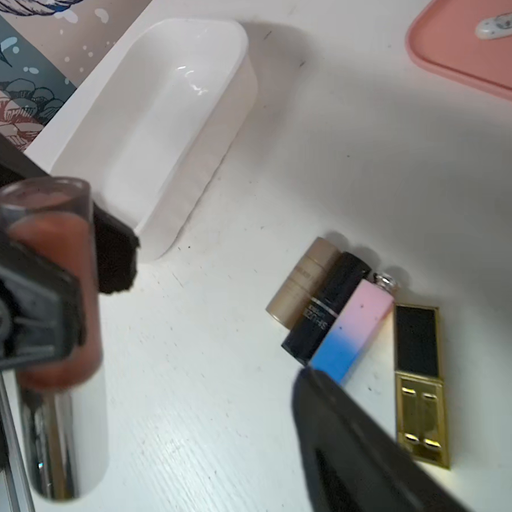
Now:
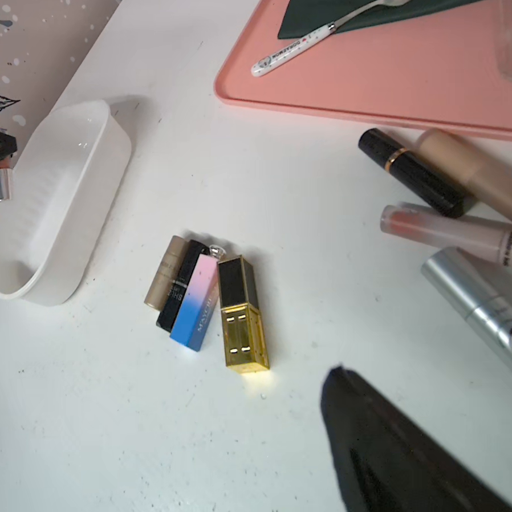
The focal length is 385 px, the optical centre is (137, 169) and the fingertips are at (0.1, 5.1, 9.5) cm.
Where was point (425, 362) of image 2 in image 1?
out of view
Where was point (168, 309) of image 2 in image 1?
[302, 334]
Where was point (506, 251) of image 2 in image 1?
out of view
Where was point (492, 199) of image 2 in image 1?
out of view
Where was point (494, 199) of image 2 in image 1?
out of view
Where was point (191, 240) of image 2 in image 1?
[345, 252]
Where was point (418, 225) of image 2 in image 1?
out of view
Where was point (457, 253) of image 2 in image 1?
out of view
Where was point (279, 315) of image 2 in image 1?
[473, 399]
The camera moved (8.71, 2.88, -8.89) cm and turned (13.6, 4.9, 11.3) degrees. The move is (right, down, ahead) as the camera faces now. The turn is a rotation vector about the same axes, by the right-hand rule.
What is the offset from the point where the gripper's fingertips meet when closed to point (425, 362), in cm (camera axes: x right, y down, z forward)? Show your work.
Match in image 1: out of view, so can't triangulate
Depth by eye: about 22.3 cm
Right of the camera: about 16.7 cm
Down from the camera: about 10.5 cm
From the fingertips = (right, down, depth) - fingertips = (16.7, 10.5, 22.3) - (0.1, 5.1, 9.5) = (16.6, 5.4, 12.8) cm
Between the fingers? no
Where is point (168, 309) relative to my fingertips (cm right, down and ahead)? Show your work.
Match in image 1: (302, 334)
Lens distortion: small
Corrected for the turn = (302, 334) rotated by (-13.6, -4.9, -11.3) degrees = (324, 409)
Parallax in x = 324 - 168 = 156 px
Pixels from centre = 324 - 137 = 187 px
Depth = (focal length * move right - pixels from centre * move ahead) / parallax = (385 * 8.71 - 187 * (-8.89)) / 156 = (3353.35 - (-1662.43)) / 156 = 5015.78 / 156 = 32.2 cm
Right of the camera: about 2.6 cm
Down from the camera: about 10.9 cm
From the fingertips = (right, down, depth) - fingertips = (2.6, 10.9, 32.2) - (0.1, 5.1, 9.5) = (2.5, 5.8, 22.7) cm
Between the fingers? no
